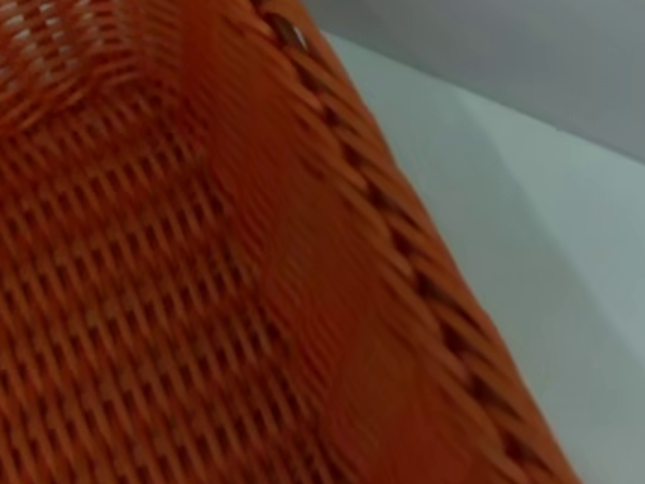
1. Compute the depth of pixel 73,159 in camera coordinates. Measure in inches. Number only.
16.3
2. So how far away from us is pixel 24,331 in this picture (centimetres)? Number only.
38.6
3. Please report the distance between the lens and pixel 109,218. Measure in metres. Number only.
0.401
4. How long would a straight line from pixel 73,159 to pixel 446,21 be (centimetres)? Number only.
14.6
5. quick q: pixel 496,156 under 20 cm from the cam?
No
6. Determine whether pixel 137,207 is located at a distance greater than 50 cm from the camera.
No
